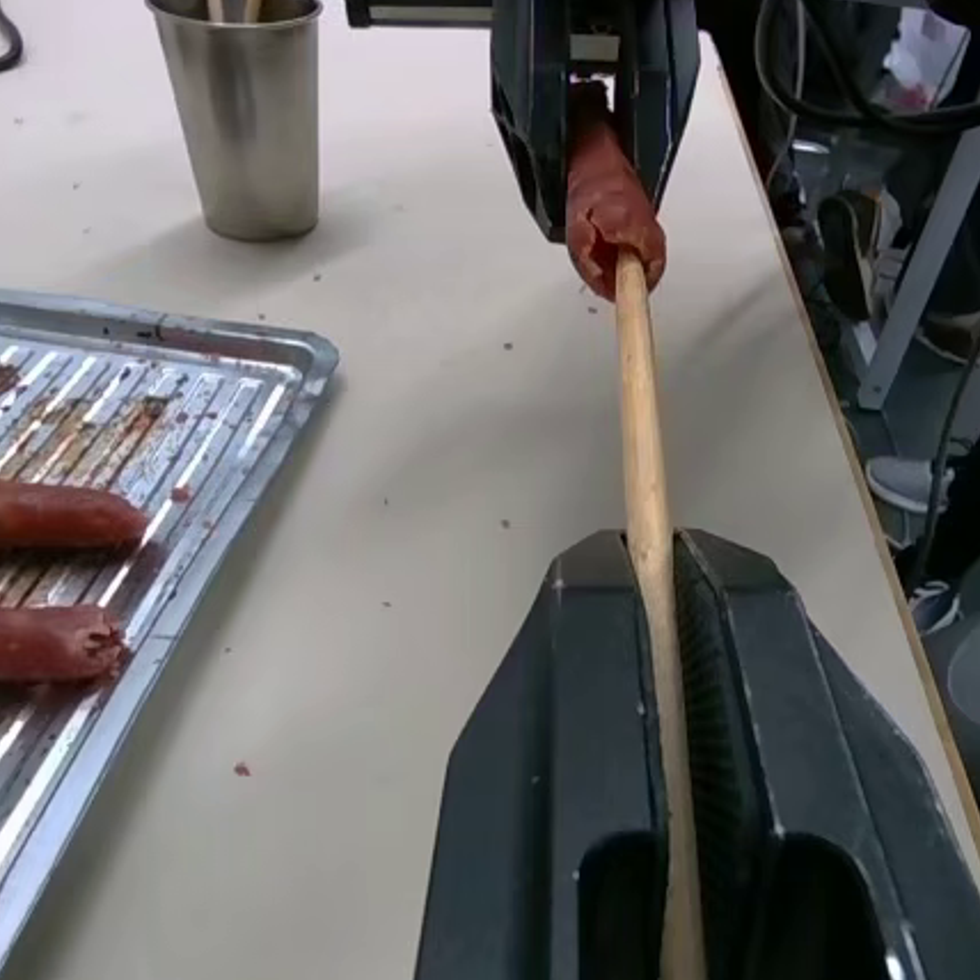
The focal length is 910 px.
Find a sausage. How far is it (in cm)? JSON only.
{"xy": [610, 209], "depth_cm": 14.3}
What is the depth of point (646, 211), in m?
0.146
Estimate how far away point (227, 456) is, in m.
0.266
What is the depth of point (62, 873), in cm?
17.2
